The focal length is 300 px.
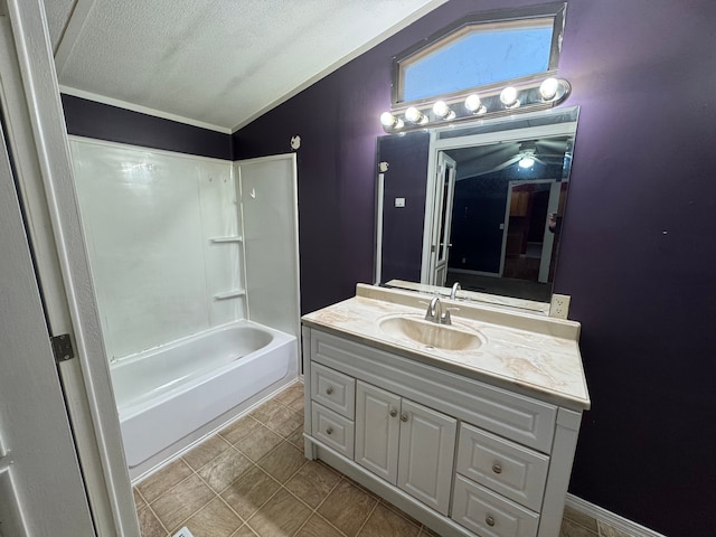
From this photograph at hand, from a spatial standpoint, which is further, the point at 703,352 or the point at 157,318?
the point at 157,318

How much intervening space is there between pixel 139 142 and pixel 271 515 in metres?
2.43

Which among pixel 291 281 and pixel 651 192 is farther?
pixel 291 281

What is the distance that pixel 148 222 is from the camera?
218 centimetres

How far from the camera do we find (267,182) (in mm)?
2404

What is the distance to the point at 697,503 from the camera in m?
1.19

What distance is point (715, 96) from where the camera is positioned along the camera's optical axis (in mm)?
1010

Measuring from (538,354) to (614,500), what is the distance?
2.86 feet

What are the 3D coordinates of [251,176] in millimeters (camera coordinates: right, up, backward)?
(-906, 782, -2506)

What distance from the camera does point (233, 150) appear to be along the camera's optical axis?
8.57 ft

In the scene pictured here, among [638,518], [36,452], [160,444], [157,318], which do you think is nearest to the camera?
[36,452]

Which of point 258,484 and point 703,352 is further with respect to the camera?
point 258,484

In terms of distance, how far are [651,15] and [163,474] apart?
301 cm

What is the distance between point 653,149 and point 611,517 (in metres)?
1.63

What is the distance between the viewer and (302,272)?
2.36 metres

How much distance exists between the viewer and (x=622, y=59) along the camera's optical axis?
1.14 metres

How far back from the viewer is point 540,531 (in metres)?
1.04

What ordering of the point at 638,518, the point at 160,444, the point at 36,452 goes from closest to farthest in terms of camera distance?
the point at 36,452 → the point at 638,518 → the point at 160,444

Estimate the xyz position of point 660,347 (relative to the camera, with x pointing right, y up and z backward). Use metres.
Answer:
(1.22, -0.32, -1.19)

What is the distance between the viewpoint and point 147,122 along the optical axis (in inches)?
82.4

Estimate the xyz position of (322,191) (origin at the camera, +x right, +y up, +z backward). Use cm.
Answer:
(-25, 55, -212)

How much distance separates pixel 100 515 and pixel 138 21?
6.12 ft

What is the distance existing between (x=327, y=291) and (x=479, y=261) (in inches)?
44.1
